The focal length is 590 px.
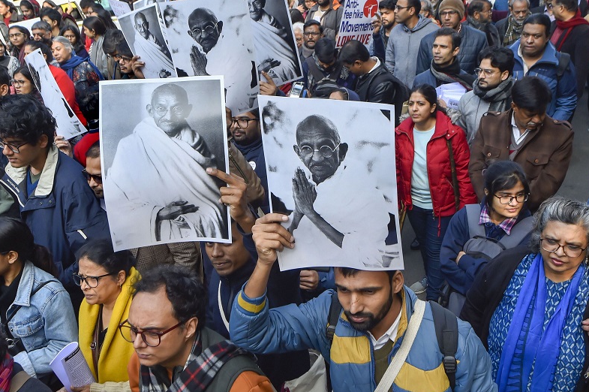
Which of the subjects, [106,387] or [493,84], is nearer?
[106,387]

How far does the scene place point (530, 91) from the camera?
12.4 feet

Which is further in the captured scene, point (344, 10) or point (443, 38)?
point (344, 10)

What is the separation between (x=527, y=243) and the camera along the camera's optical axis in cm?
279

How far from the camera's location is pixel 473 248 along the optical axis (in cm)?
305

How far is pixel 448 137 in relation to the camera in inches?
157

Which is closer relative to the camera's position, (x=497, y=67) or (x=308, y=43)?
(x=497, y=67)

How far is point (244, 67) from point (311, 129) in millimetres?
1704

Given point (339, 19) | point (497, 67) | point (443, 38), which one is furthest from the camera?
point (339, 19)

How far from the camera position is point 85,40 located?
394 inches

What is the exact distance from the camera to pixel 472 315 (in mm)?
2708

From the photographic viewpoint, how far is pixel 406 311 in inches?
85.7

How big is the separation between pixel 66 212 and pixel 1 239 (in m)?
0.71

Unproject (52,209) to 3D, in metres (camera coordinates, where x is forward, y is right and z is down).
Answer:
(3.47, -1.40, 0.08)

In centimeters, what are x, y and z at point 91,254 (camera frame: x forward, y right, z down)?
(270, -92, 26)

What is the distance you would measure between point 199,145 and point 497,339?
1.54 meters

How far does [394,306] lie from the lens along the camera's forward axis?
2.20 metres

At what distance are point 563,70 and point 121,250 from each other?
13.9 feet

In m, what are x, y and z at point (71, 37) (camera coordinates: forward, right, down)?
(7.73, -2.90, -2.06)

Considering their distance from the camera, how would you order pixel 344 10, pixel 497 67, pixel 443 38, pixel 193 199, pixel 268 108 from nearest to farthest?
pixel 268 108, pixel 193 199, pixel 497 67, pixel 443 38, pixel 344 10

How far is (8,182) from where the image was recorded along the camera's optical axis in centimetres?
359

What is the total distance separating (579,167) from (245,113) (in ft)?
14.7

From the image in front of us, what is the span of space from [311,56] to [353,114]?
16.4 ft
